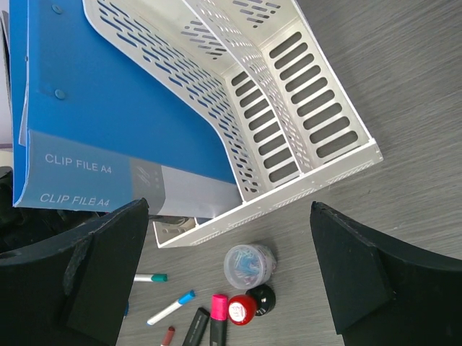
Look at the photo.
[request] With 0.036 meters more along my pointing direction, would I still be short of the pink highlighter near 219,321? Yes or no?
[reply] no
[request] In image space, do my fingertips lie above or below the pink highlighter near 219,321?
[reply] above
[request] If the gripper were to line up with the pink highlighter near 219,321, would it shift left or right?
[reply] left
